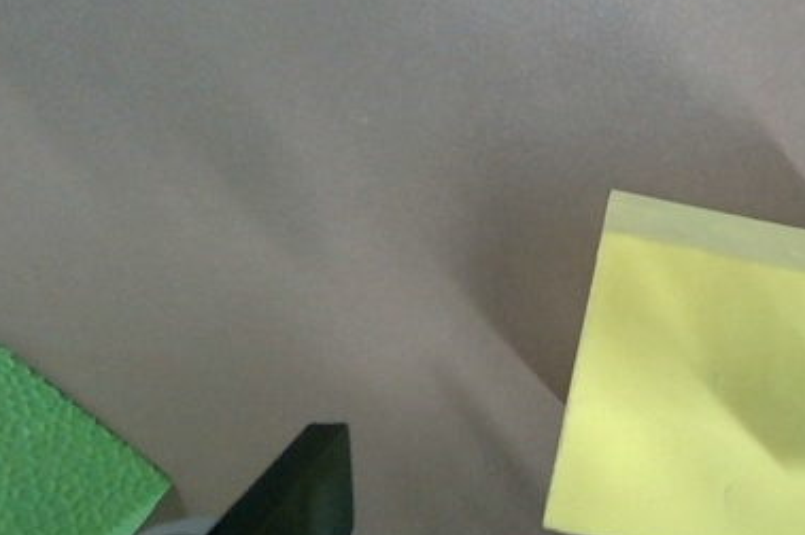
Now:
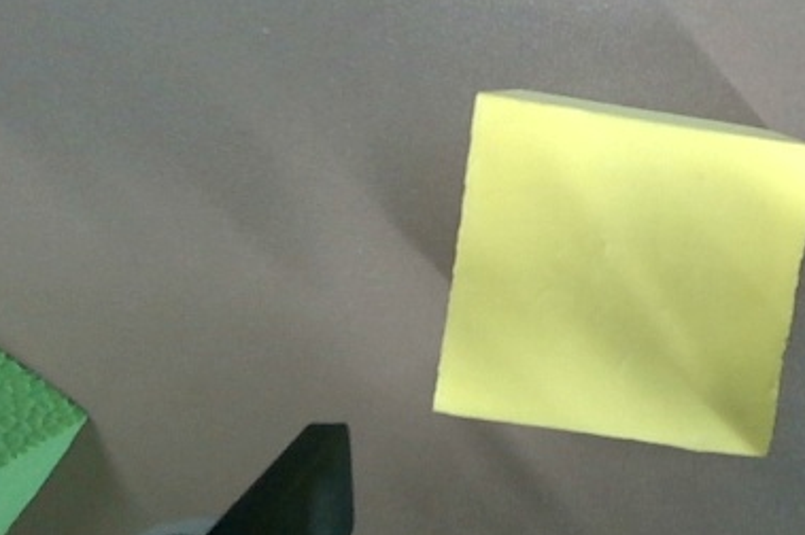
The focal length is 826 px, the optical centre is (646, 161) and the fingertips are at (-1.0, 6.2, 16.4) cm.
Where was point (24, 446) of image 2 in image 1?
[118, 519]
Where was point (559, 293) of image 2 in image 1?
[672, 419]
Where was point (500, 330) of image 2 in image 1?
[612, 452]
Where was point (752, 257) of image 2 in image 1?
out of view
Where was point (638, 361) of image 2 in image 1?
[744, 490]
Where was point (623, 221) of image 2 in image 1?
[737, 355]
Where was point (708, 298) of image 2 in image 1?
out of view
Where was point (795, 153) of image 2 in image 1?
out of view
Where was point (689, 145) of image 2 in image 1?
[804, 286]
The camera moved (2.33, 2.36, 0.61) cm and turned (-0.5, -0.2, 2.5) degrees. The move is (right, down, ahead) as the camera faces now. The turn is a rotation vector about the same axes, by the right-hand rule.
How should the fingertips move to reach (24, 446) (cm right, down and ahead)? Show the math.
Same point in image 1: (118, 519)
Lens distortion: small
Corrected for the turn = (118, 519) rotated by (0.5, 0.2, -2.5) degrees = (140, 532)
Parallax in x = 140 - 24 = 116 px
Pixels from centre = 140 - 646 = -506 px
Depth = (focal length * move right - pixels from centre * move ahead) / parallax = (826 * 2.33 - (-506) * 0.61) / 116 = (1924.58 - (-308.66)) / 116 = 2233.24 / 116 = 19.3 cm
Right of the camera ~ -14.7 cm
Down from the camera ~ 6.7 cm
Offset = (right, down, depth) - fingertips = (-14.7, 6.7, 19.3) - (-1.0, 6.2, 16.4) = (-13.7, 0.5, 2.9) cm
Between the fingers? no
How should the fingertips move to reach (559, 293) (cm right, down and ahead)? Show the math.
Same point in image 1: (672, 419)
Lens distortion: small
Corrected for the turn = (672, 419) rotated by (0.5, 0.2, -2.5) degrees = (686, 410)
Parallax in x = 686 - 559 = 127 px
Pixels from centre = 686 - 646 = 40 px
Depth = (focal length * move right - pixels from centre * move ahead) / parallax = (826 * 2.33 - 40 * 0.61) / 127 = (1924.58 - 24.4) / 127 = 1900.18 / 127 = 15.0 cm
Right of the camera = (x - centre x) * depth / focal length = (559 - 646) * 15.0 / 826 = -1.6 cm
Down from the camera = (y - centre y) * depth / focal length = (293 - 161) * 15.0 / 826 = 2.4 cm
Offset = (right, down, depth) - fingertips = (-1.6, 2.4, 15.0) - (-1.0, 6.2, 16.4) = (-0.6, -3.8, -1.4) cm
Between the fingers? no
